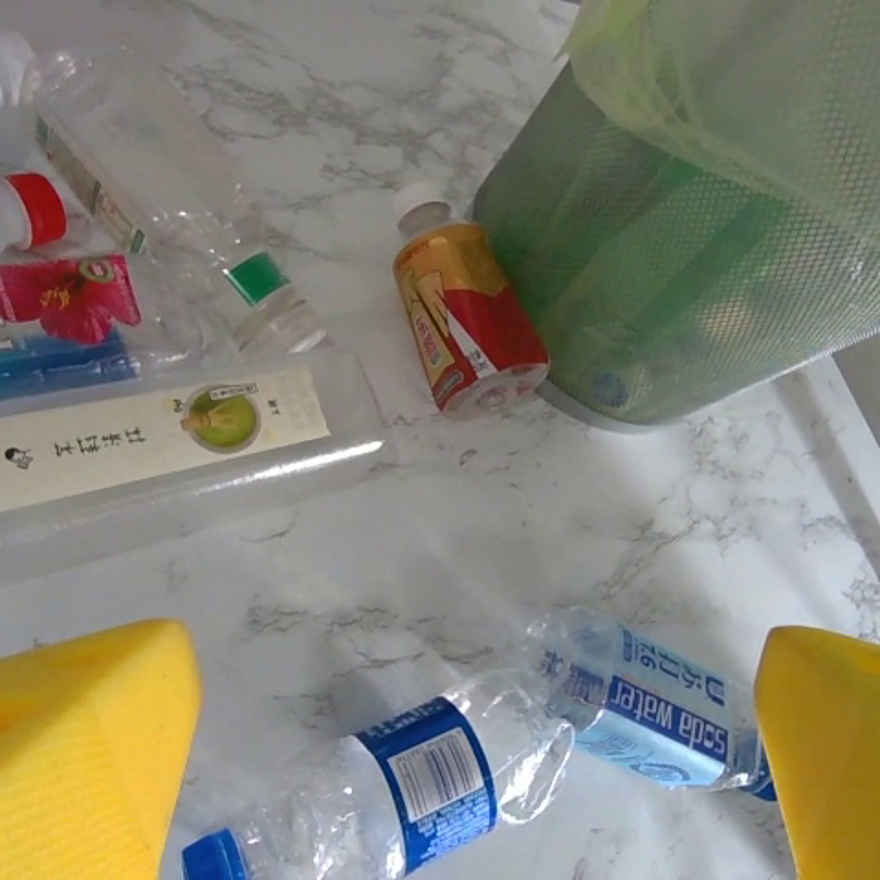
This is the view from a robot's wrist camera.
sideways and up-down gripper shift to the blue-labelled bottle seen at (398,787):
3 centimetres to the left, 17 centimetres down
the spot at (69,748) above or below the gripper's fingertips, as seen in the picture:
Below
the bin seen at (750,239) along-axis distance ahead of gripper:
25 centimetres
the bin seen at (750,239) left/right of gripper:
Right
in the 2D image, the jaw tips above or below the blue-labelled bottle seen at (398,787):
Above
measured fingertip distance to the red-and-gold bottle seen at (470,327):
29 centimetres
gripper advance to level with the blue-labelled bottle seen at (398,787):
10 centimetres
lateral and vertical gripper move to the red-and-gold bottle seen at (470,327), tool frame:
1 centimetre to the left, 6 centimetres down
